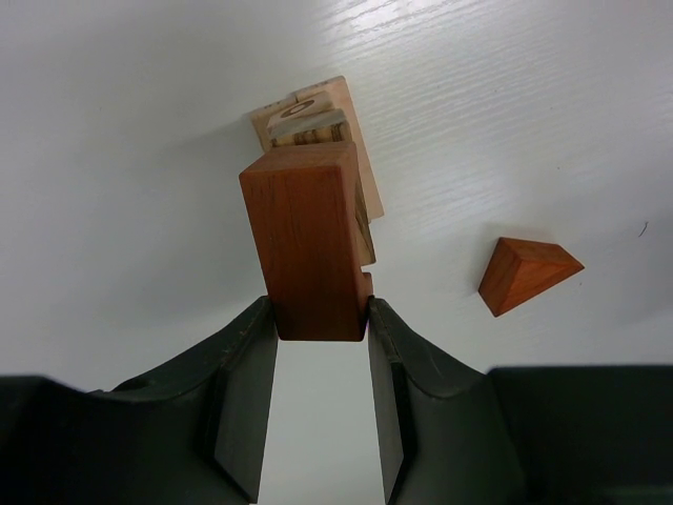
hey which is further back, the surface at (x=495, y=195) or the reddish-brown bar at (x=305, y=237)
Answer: The surface at (x=495, y=195).
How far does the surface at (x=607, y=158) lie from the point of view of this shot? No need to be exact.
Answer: Approx. 235 mm.
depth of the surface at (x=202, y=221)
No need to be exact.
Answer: Approx. 233 mm.
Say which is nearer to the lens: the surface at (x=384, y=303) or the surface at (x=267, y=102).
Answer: The surface at (x=384, y=303).
